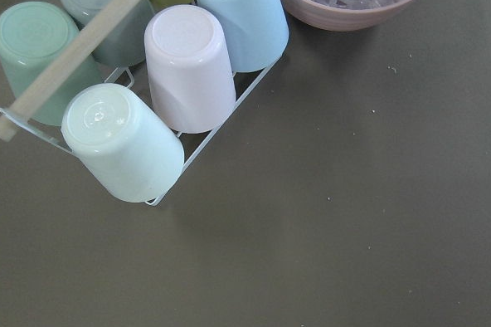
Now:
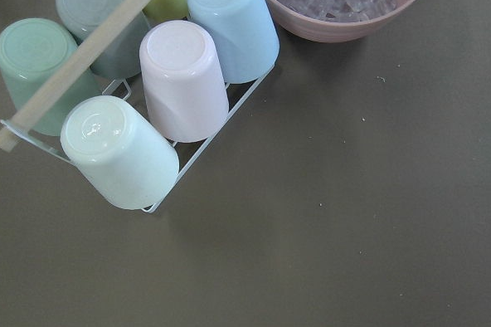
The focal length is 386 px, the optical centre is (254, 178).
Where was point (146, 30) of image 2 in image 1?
[150, 15]
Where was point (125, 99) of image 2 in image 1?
[129, 87]
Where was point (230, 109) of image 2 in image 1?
[237, 98]
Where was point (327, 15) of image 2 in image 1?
[337, 2]
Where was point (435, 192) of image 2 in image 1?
[446, 186]
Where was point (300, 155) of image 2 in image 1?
[308, 147]
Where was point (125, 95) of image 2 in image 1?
[128, 84]
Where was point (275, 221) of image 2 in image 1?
[282, 215]
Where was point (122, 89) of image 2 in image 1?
[125, 77]
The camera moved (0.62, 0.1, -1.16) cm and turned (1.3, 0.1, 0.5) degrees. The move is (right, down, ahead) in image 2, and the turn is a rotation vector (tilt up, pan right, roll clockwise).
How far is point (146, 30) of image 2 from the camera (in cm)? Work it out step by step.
Match in image 1: (150, 15)
Lens distortion: small
With the camera's turn undone = (150, 15) rotated by (-1.3, -0.1, -0.5) degrees = (149, 26)
Parallax in y = 26 - 30 = -4 px, too small to triangulate
Estimated depth: about 35.4 cm
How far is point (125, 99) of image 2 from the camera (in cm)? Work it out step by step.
Match in image 1: (129, 87)
Lens distortion: small
With the camera's turn undone = (129, 87) rotated by (-1.3, -0.1, -0.5) degrees = (128, 97)
Parallax in x = 128 - 125 = 3 px, too small to triangulate
Estimated depth: about 44.7 cm
